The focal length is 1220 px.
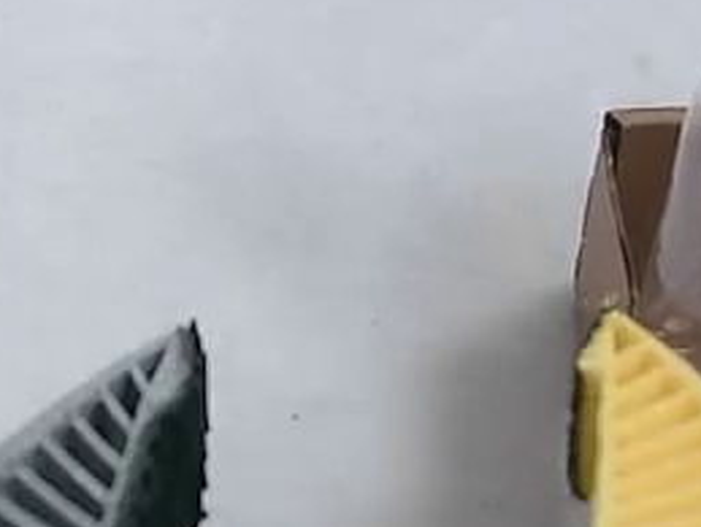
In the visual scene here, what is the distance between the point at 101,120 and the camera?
29.9 cm

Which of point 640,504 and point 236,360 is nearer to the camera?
point 640,504

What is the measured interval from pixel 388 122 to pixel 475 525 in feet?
0.34

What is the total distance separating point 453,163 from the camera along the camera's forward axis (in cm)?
29.2

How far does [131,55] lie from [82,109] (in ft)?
0.07

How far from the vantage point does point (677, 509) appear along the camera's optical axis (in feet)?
0.34

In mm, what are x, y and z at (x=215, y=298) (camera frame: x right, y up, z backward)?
(-29, -8, -267)

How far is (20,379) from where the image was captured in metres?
0.25

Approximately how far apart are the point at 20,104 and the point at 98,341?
7.7 cm

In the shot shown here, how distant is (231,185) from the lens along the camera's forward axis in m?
0.29

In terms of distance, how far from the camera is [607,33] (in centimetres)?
32.0

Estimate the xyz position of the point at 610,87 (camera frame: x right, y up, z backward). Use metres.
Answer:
(0.065, 0.044, -0.309)

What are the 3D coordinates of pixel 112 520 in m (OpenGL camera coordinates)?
(-0.019, -0.021, -0.102)

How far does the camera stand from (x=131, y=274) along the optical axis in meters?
0.27

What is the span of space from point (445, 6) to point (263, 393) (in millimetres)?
129

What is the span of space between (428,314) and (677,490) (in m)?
0.16

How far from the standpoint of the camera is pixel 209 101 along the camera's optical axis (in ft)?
0.99

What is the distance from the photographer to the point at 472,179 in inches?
11.37

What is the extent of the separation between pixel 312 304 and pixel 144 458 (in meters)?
0.16
